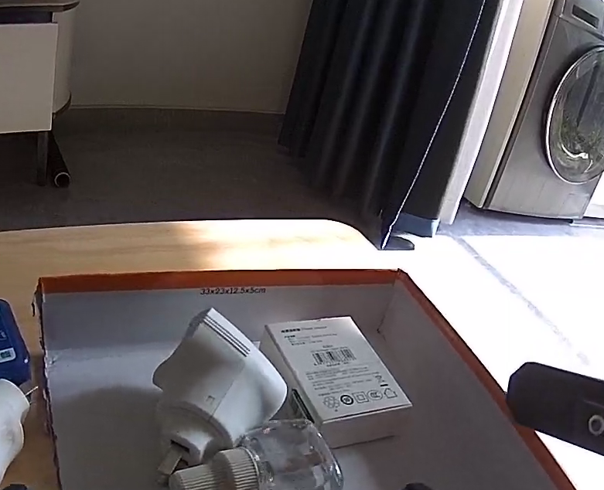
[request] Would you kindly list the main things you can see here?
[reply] There is an open box holding a white plug-in device, a small white carton and a clear bottle, with a dark curtain and a front-loading washing machine behind.
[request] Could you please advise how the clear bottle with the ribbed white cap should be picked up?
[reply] Gently, keeping it upright if possible
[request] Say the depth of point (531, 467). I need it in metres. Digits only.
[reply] 0.26
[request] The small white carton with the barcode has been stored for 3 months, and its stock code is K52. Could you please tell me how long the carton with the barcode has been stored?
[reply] 3 months
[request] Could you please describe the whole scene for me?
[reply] An open box with orange edges sits on a light wooden surface and holds a few small white and clear items. Behind it are a dark curtain, a grey front-loading washing machine and a piece of white furniture. Bright light falls across the floor on the right.
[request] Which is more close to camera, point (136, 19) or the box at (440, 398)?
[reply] box at (440, 398)
